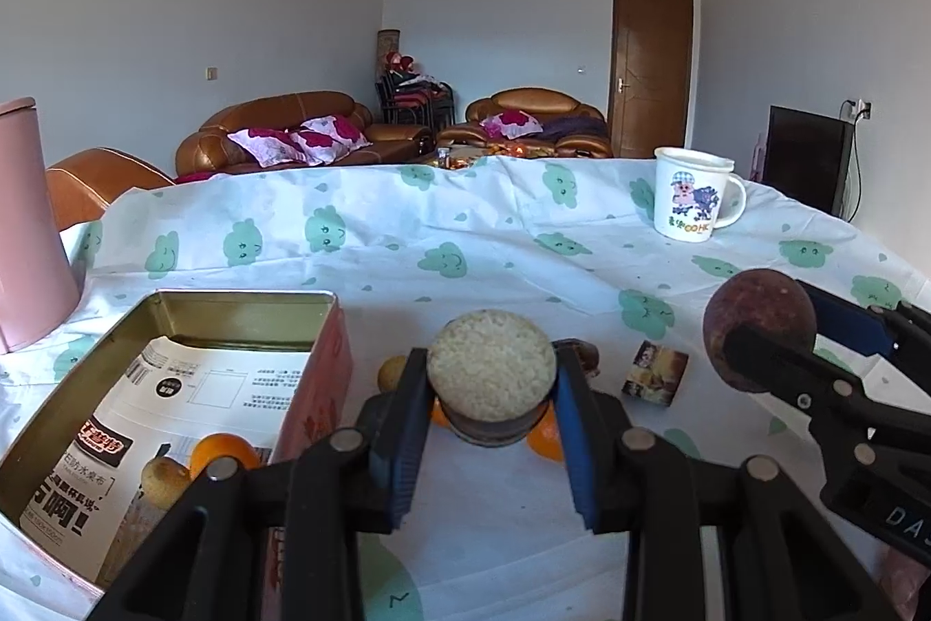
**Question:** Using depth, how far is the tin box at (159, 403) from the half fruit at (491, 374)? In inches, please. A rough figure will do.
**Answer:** Around 9 inches.

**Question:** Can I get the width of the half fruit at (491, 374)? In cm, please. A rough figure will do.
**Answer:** Close to 3 centimetres.

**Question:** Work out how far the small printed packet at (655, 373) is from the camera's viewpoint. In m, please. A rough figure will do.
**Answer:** Approximately 0.21 metres.

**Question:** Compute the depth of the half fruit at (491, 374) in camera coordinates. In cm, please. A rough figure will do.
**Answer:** Depth: 11 centimetres.

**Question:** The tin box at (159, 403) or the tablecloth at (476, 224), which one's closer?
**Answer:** The tin box is the nearer one.

